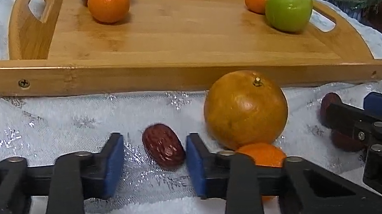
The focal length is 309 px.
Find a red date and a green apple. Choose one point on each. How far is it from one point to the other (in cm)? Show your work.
Red date: pixel (162, 150), depth ≈ 16.3 cm
Green apple: pixel (287, 7), depth ≈ 32.5 cm
Offset in the image plane ≈ 18.5 cm
Depth offset = 32.5 - 16.3 = 16.2 cm
Straight-line distance = √(offset in the image plane² + depth offset²) = √(18.5² + 16.2²) = 24.6 cm
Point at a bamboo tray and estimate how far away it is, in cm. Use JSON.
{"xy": [200, 75], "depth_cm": 21.8}
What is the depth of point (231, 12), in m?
0.387
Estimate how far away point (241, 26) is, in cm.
34.3
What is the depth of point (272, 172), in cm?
9.6
